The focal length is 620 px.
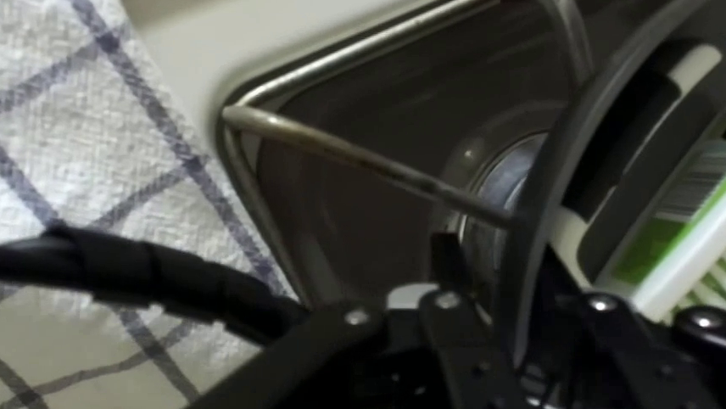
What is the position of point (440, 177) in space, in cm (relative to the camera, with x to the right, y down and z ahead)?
(2.9, -1.0, 23.4)

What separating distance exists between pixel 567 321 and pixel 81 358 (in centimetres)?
13.0

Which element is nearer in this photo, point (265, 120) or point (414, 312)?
point (414, 312)

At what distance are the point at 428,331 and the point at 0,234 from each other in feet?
0.36

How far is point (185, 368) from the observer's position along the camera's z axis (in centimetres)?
18.6

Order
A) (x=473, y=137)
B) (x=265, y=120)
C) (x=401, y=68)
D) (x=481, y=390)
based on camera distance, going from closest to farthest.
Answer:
1. (x=481, y=390)
2. (x=265, y=120)
3. (x=401, y=68)
4. (x=473, y=137)

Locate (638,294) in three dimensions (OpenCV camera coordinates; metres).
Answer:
(0.078, 0.025, 0.174)

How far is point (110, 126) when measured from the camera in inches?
6.67

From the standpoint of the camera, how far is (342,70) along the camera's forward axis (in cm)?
20.2

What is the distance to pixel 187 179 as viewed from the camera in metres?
0.18

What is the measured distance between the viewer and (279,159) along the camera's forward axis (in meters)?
0.20

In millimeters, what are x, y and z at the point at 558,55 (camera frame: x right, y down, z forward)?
(76, -58, 241)

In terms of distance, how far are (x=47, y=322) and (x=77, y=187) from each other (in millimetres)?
36

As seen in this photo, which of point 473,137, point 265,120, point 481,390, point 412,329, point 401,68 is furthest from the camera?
point 473,137

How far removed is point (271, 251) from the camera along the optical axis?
0.642 ft

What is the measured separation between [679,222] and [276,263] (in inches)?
4.80

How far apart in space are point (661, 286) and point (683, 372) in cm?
8.3

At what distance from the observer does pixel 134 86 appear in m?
0.17

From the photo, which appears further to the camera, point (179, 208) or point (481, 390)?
point (179, 208)

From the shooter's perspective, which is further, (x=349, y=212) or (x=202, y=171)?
(x=349, y=212)

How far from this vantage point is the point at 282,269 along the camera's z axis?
0.20 metres

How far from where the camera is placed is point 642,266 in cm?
17.9

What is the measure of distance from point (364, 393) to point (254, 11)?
121 mm
